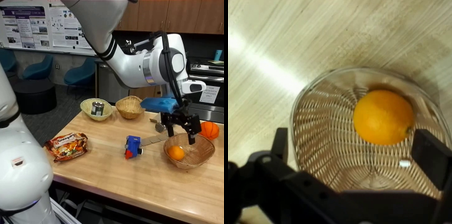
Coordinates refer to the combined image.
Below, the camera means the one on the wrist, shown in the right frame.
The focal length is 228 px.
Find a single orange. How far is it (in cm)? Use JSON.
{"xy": [383, 117], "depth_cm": 20.5}
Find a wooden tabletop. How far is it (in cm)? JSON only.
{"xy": [249, 93], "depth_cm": 31.9}
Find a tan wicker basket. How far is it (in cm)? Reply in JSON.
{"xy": [321, 124], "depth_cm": 27.3}
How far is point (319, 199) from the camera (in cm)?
8.1
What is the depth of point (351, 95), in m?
0.26
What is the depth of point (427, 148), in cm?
14.0
